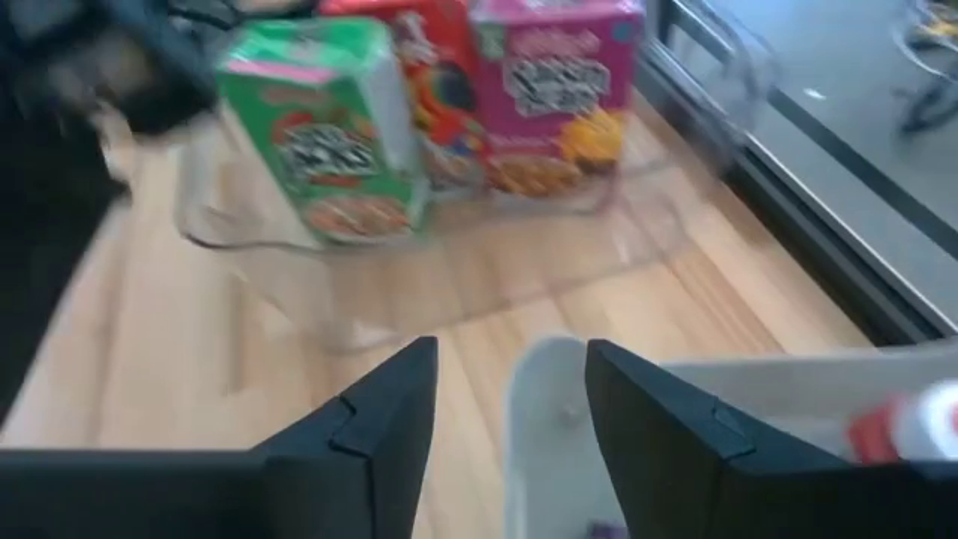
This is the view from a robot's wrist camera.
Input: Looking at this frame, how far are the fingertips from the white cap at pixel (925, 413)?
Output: 10.6 cm.
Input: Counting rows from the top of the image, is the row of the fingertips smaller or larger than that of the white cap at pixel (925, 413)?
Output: Smaller.
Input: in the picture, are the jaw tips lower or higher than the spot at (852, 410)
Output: Higher.
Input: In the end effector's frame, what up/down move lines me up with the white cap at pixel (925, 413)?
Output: Down 2.1 cm.
